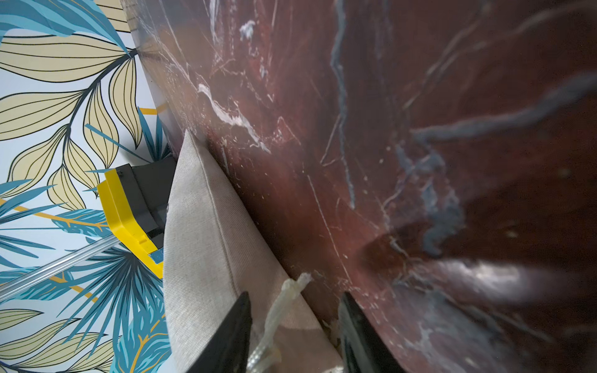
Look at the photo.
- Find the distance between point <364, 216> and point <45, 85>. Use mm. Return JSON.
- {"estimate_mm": 593}
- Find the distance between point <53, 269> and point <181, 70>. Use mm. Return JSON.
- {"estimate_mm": 986}
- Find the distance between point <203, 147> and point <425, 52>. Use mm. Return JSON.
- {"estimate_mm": 228}
